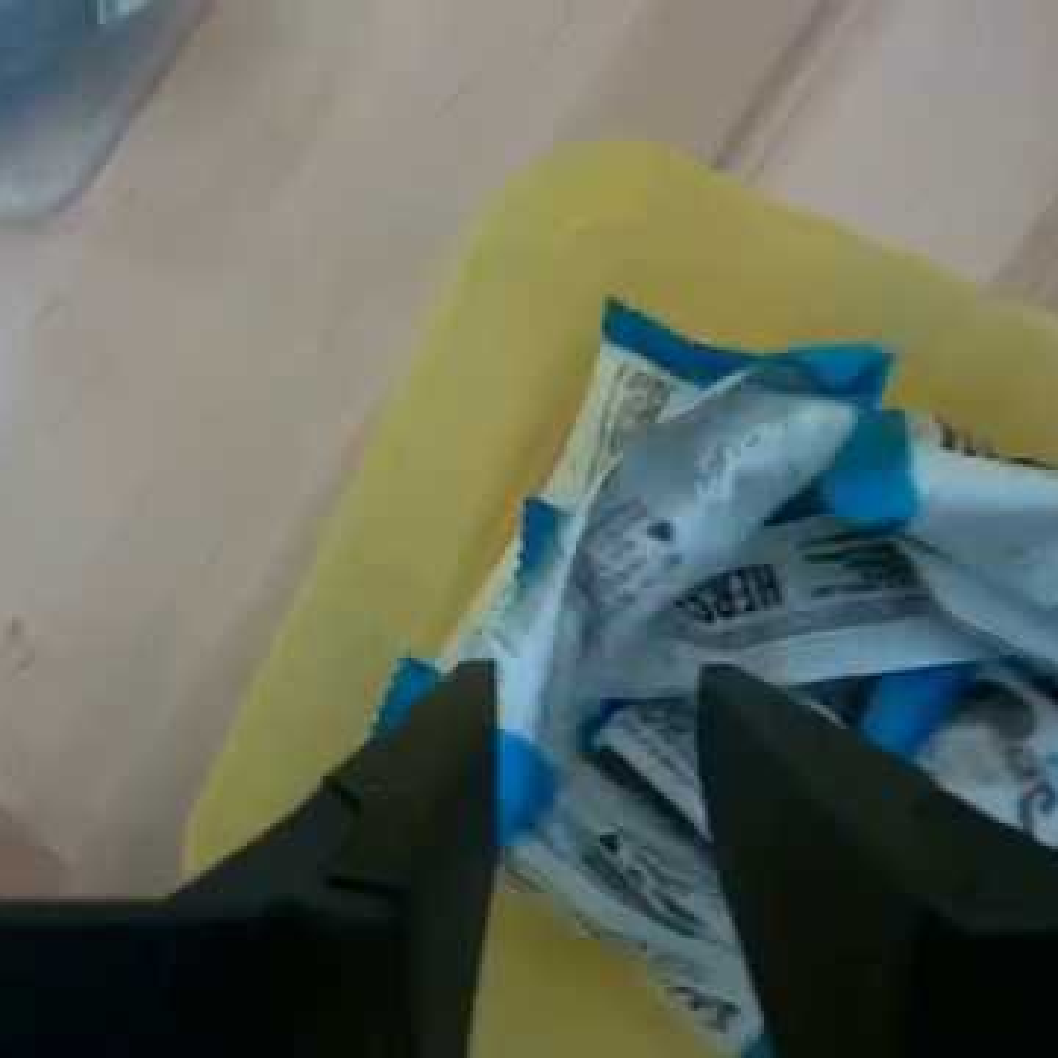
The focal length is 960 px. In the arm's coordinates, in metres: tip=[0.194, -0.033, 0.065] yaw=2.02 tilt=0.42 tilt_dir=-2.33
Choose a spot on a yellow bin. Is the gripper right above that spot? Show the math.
Yellow bin: pixel (618, 221)
Going straight down, the gripper lands at: (618, 675)
Error right in the image ≈ -0.002 m
Error up in the image ≈ 0.086 m
Image right, in the arm's axes = (cos(yaw), sin(yaw)) = (cos(2.02), sin(2.02)) = (-0.434, 0.901)
Image up, in the arm's axes = (-sin(yaw), cos(yaw)) = (-0.901, -0.434)
Move = error right × image right + error up × image up = -0.002 × (-0.434, 0.901) + 0.086 × (-0.901, -0.434) = (-0.077, -0.039) m
Target = tip + move = (0.194, -0.033) + (-0.077, -0.039) = (0.117, -0.072) m
Length of the move = √((-0.077)² + (-0.039)²) = 0.086 m
Lined up (within 0.02 m)? 0.086 ≥ 0.02, so no
